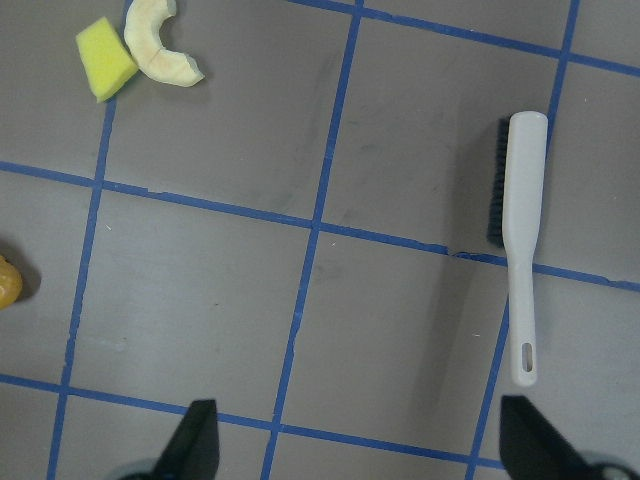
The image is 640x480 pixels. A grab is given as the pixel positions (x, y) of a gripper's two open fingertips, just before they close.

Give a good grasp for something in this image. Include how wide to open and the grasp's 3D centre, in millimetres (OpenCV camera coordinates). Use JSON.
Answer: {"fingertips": [[479, 238], [538, 245]], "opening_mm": 68, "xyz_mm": [202, 6, 509]}

